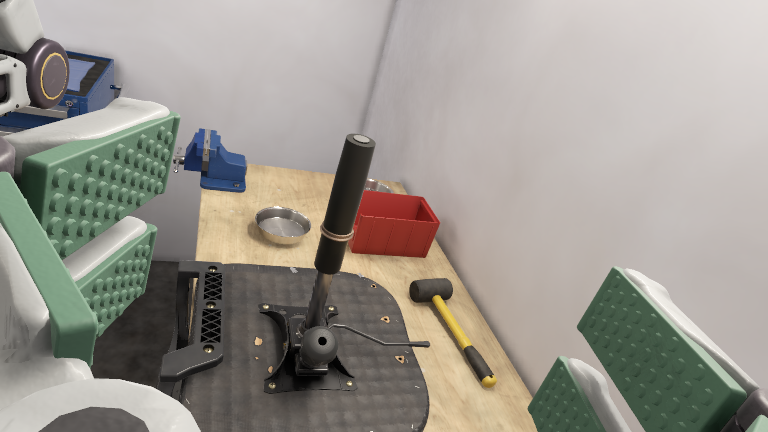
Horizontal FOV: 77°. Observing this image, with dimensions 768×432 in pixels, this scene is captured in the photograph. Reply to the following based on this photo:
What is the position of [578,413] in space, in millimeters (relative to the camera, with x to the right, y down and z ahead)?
(48, 49, 120)

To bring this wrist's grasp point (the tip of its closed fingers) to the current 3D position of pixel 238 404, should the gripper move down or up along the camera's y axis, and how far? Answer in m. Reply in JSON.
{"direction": "down", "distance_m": 0.283}

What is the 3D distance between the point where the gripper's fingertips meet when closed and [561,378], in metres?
0.058

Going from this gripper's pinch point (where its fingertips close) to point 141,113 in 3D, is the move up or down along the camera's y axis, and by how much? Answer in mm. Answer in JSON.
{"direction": "up", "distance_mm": 38}

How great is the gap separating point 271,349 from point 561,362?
2.697ft

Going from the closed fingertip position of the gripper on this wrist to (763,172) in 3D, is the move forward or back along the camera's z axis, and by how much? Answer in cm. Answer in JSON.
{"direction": "forward", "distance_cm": 53.3}

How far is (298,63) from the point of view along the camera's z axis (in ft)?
6.888

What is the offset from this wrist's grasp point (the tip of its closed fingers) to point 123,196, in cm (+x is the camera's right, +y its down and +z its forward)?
(-4.9, -2.0, -3.2)

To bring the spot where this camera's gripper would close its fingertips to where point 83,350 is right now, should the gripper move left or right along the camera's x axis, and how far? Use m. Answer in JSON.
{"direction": "left", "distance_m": 0.027}

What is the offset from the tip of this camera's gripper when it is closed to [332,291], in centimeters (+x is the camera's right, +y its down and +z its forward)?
(-11.2, 15.1, 95.0)

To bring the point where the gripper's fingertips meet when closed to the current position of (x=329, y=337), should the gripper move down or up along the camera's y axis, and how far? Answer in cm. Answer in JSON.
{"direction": "down", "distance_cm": 18.2}

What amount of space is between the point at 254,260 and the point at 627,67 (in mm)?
907

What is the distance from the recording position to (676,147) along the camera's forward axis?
78.5cm

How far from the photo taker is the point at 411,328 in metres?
1.134

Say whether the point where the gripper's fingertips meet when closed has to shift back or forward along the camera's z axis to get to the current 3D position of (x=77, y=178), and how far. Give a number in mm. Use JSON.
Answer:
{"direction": "back", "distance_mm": 50}

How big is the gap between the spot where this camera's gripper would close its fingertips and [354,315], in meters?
0.923

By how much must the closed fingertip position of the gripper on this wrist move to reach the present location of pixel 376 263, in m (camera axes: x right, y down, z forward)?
(-0.018, 0.113, 1.199)

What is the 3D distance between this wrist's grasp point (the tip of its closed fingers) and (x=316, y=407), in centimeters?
75.1

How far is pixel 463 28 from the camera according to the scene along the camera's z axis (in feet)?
4.888

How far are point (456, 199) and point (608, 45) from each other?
612mm
